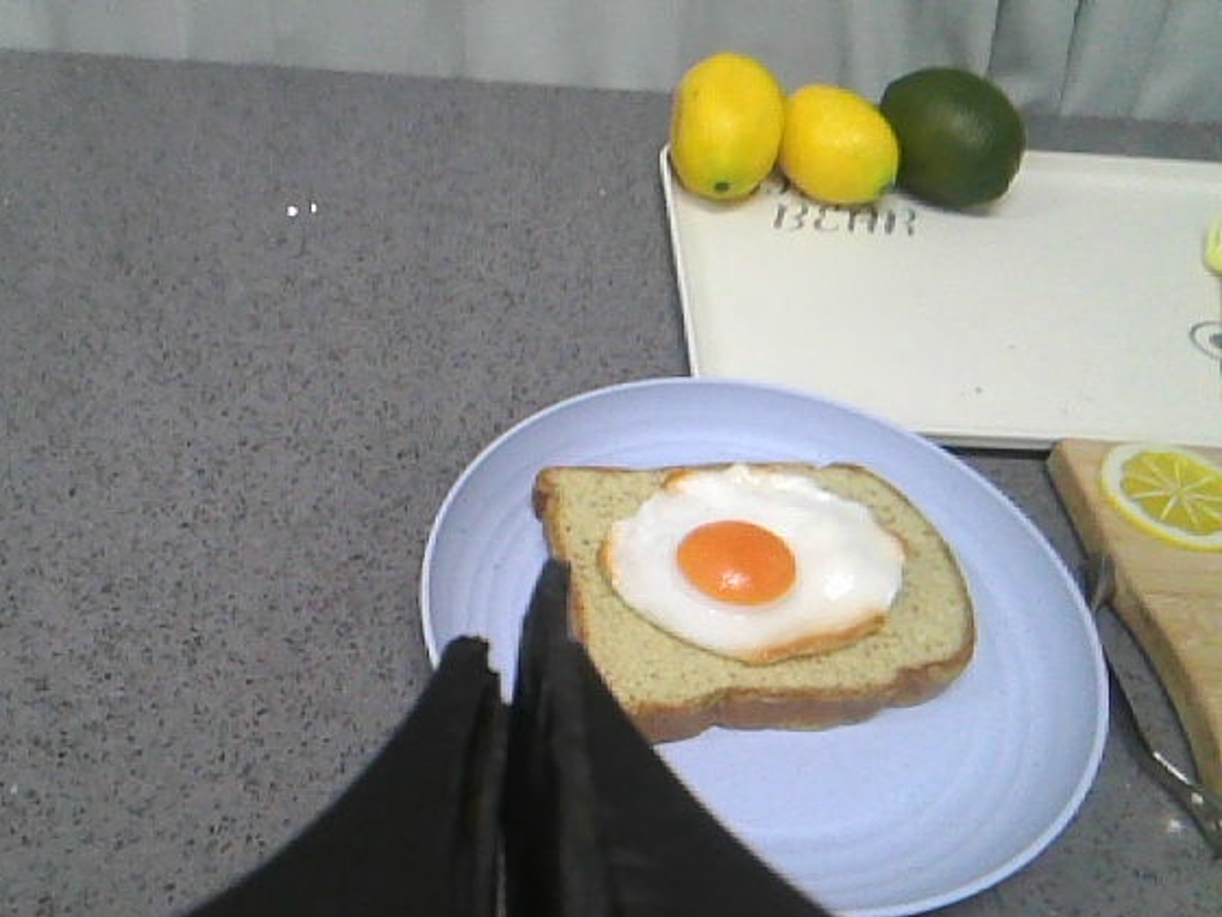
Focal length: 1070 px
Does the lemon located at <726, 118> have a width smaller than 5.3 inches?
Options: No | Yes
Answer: Yes
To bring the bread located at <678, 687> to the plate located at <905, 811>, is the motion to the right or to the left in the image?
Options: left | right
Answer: right
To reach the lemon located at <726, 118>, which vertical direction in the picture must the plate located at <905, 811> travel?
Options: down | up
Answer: up
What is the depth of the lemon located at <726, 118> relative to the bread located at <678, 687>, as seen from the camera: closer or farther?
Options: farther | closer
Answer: farther
